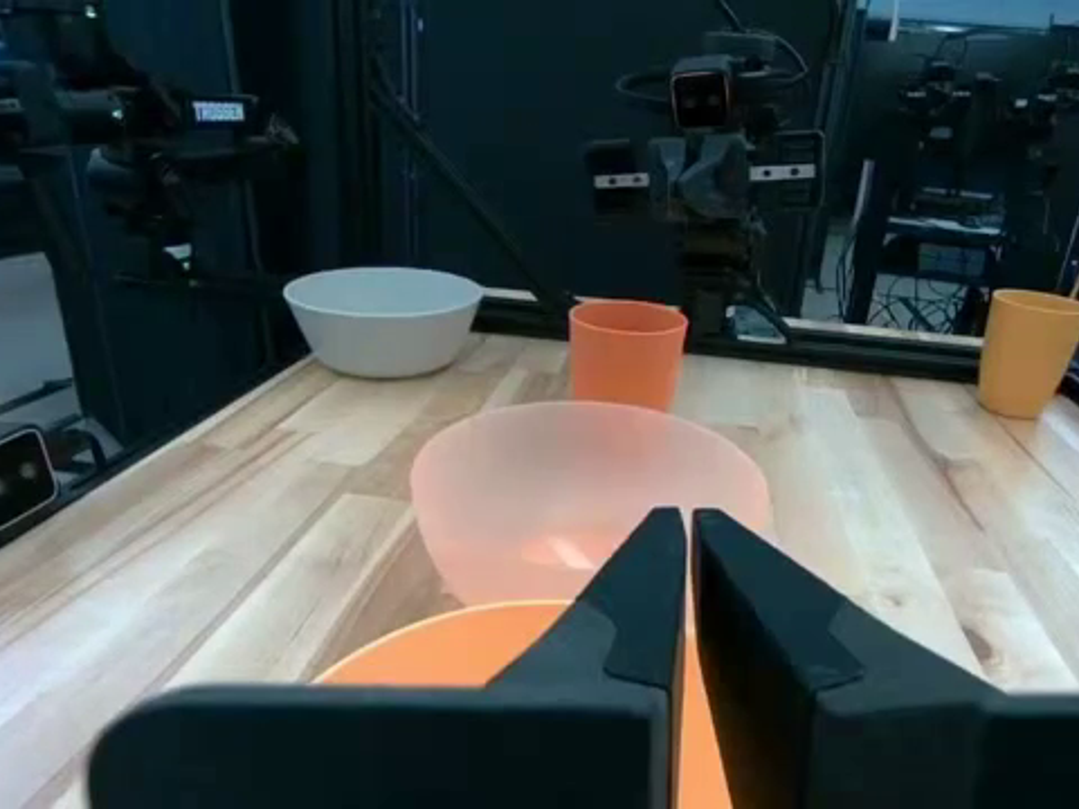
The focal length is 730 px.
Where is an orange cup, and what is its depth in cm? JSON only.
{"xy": [619, 369], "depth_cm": 49.3}
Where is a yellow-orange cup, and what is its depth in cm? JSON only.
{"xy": [1039, 322], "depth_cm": 61.0}
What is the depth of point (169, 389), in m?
1.997
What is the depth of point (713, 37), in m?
0.577
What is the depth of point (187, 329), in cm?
188.1
